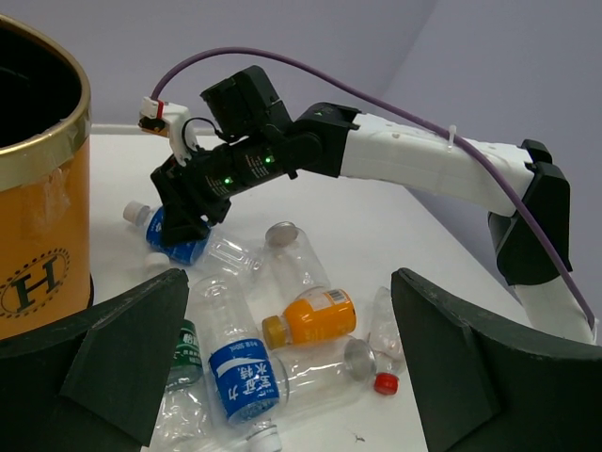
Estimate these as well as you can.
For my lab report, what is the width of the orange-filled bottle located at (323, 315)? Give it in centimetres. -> 5.9cm
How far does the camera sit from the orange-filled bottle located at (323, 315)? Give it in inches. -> 18.6in
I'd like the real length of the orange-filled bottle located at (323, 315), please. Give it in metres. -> 0.122m
